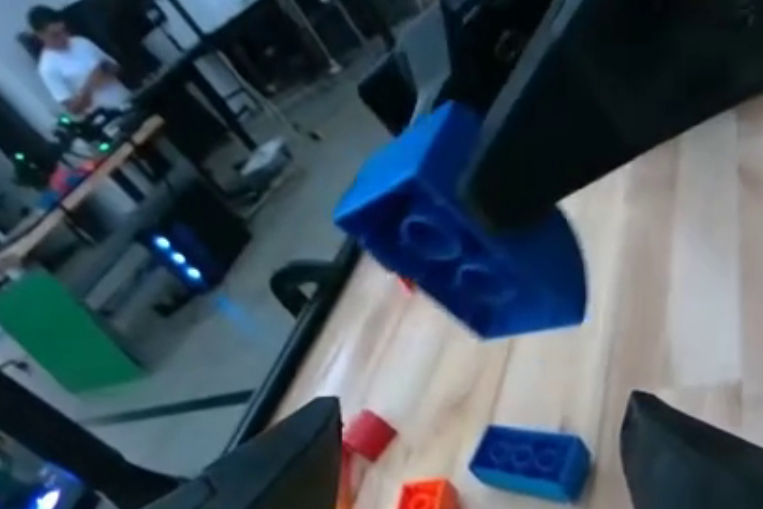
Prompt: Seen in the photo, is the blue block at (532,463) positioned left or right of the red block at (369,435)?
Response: right

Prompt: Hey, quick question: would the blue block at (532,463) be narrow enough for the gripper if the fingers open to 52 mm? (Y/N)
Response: Y

